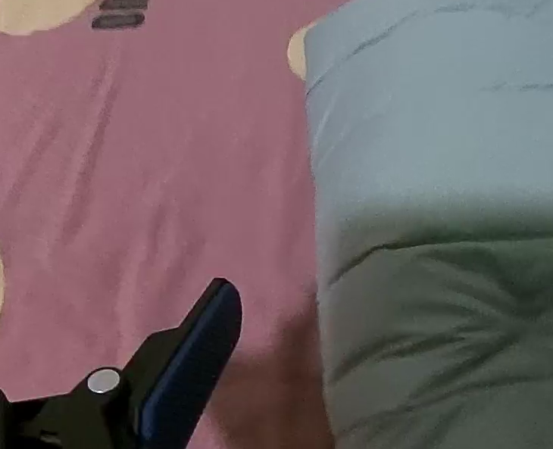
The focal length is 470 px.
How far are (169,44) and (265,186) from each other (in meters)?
0.13

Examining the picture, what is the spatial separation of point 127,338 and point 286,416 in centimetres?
7.0

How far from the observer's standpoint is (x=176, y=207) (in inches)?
8.74

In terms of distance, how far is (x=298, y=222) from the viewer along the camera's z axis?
0.705 feet

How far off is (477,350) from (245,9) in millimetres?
275

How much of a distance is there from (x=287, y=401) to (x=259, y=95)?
16.8 cm

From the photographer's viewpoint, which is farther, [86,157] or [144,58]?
[144,58]

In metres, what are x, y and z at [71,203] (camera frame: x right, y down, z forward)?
(-0.105, -0.007, 0.221)

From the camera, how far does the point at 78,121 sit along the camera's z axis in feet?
0.82

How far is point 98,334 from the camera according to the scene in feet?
0.60

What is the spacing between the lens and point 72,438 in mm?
66

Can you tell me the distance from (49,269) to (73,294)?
0.02m

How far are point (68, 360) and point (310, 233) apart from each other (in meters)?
0.12

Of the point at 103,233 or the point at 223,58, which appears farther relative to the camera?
the point at 223,58

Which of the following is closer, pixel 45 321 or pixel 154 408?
pixel 154 408

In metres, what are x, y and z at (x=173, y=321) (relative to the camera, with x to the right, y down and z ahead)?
(-0.044, 0.040, 0.189)

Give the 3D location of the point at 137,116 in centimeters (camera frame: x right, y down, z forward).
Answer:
(-8.2, -5.8, 25.4)

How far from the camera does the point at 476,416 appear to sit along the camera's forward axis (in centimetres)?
10.3

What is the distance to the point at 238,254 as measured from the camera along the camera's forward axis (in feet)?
0.68

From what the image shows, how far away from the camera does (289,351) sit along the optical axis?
18.1 cm

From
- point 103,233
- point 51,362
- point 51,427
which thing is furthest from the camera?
point 103,233

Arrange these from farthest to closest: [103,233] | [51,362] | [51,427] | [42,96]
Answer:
[42,96] → [103,233] → [51,362] → [51,427]

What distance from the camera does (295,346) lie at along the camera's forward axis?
183 millimetres
